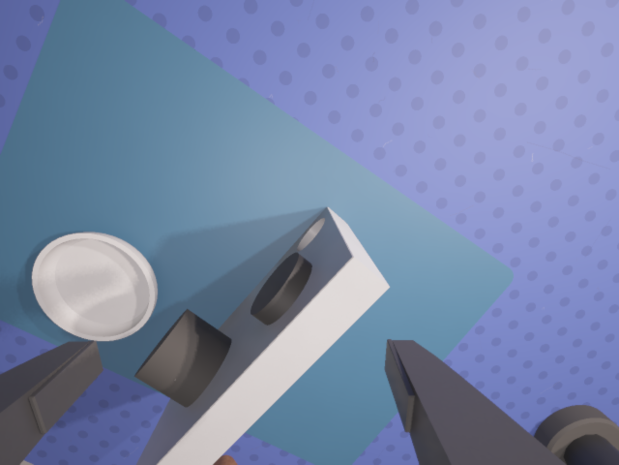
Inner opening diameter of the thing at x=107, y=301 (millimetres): 96
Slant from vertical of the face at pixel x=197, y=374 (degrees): 61
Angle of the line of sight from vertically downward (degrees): 15
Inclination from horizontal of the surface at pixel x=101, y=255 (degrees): 0
